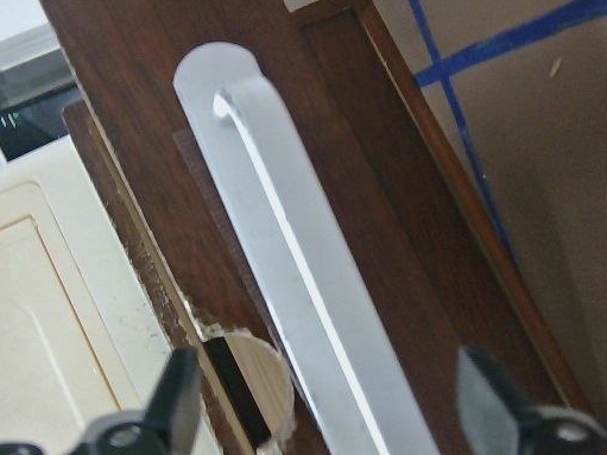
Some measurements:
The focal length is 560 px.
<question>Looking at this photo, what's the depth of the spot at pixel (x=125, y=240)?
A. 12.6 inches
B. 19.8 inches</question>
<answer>A. 12.6 inches</answer>
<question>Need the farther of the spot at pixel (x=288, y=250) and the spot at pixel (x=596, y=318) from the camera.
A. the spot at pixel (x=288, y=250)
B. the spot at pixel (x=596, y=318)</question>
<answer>B. the spot at pixel (x=596, y=318)</answer>
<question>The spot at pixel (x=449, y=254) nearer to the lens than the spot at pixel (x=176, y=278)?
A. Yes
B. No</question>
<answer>B. No</answer>
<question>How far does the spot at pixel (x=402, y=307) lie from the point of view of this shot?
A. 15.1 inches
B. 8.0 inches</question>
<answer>B. 8.0 inches</answer>
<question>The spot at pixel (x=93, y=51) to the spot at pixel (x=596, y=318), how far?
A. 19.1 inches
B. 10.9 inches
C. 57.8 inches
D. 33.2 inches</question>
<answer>B. 10.9 inches</answer>
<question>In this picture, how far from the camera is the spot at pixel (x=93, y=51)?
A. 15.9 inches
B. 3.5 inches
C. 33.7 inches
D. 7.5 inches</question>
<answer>D. 7.5 inches</answer>
